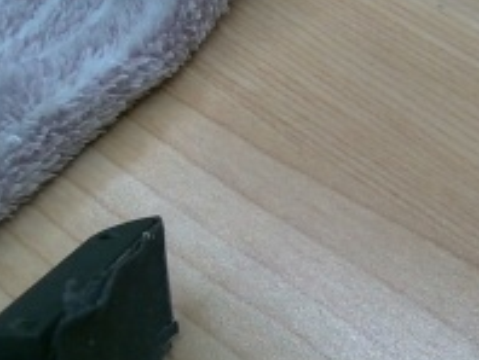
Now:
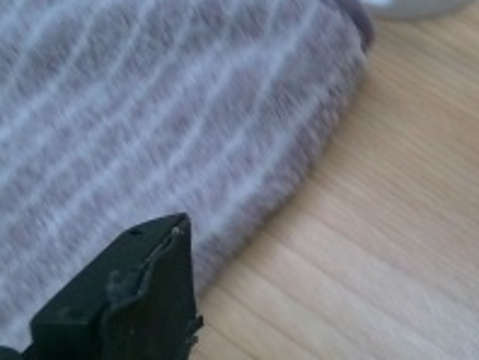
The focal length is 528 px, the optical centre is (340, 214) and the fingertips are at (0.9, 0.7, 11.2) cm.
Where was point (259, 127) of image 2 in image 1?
out of view
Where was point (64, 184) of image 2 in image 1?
out of view
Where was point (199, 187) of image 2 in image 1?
[48, 56]
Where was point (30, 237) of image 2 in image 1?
out of view
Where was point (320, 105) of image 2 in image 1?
out of view
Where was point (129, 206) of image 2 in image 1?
out of view
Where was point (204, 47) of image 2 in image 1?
out of view
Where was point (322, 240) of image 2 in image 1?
[203, 133]
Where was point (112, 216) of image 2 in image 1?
out of view
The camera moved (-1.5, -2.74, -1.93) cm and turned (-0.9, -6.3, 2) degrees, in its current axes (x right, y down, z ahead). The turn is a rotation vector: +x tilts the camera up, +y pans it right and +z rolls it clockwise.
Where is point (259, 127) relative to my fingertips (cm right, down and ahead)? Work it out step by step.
In image 1: out of view, so can't triangulate
Estimated depth ≈ 14.6 cm
Right of the camera = (x - centre x) × depth / focal length = (259 - 340) × 14.6 / 528 = -2.2 cm
Down from the camera = (y - centre y) × depth / focal length = (127 - 214) × 14.6 / 528 = -2.4 cm
From the fingertips = (right, down, depth) - fingertips = (-2.2, -2.4, 14.6) - (0.9, 0.7, 11.2) = (-3.1, -3.1, 3.4) cm
Between the fingers? no
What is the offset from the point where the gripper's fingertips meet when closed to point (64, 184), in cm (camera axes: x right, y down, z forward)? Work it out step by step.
In image 1: out of view, so can't triangulate
Estimated depth ≈ 15.0 cm
Right of the camera = (x - centre x) × depth / focal length = (64 - 340) × 15.0 / 528 = -7.8 cm
Down from the camera = (y - centre y) × depth / focal length = (184 - 214) × 15.0 / 528 = -0.9 cm
From the fingertips = (right, down, depth) - fingertips = (-7.8, -0.9, 15.0) - (0.9, 0.7, 11.2) = (-8.7, -1.6, 3.8) cm
Between the fingers? no
